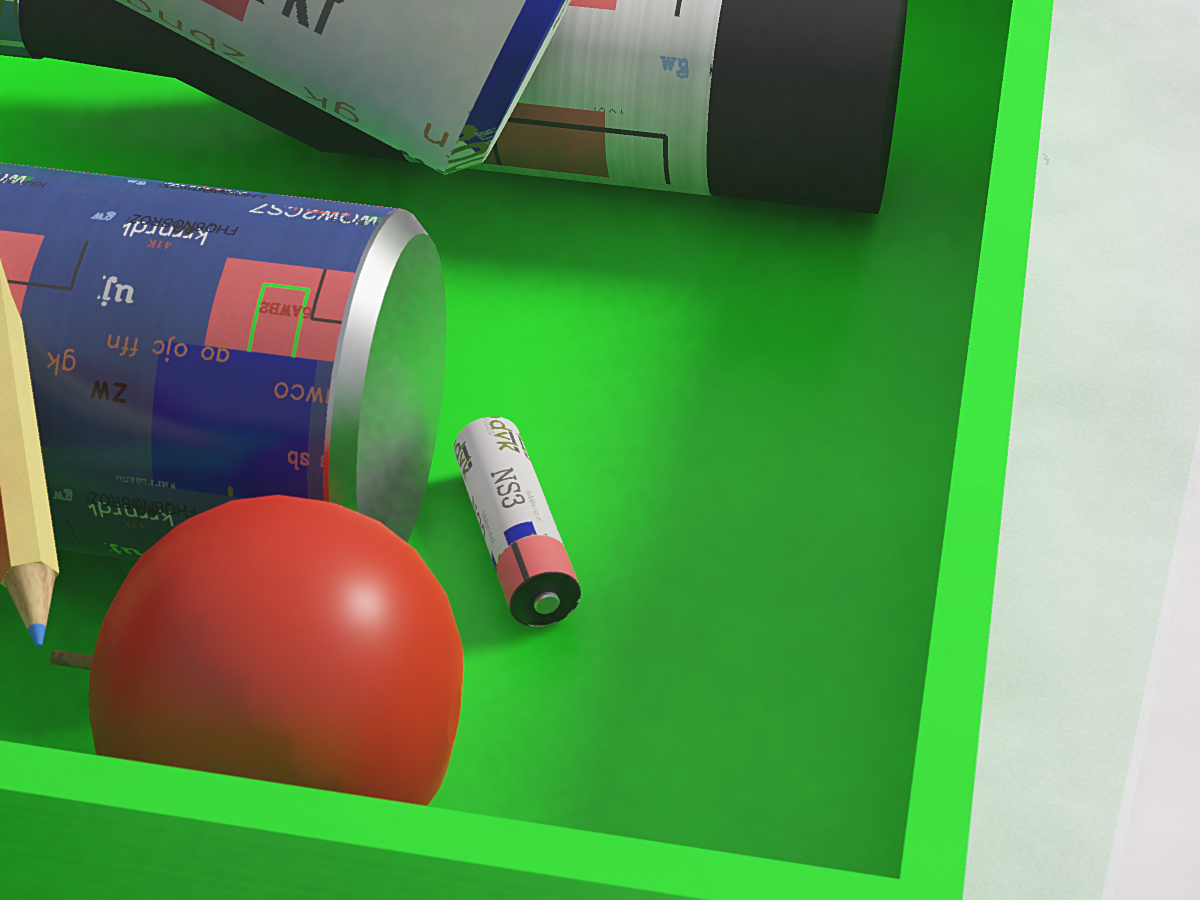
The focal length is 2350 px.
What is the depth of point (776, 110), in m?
0.54
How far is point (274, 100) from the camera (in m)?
0.56
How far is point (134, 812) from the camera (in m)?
0.33
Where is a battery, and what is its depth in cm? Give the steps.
Pixel: (516, 522)
Edge pixels: (483, 533), (549, 509)
Size in pixels = √((549 - 483)² + (533 - 509)²) = 70 px
Physical size ≈ 1.4 cm
Depth = focal length · physical size / size in pixels = 2350 · 1.4 / 70 = 47.0 cm
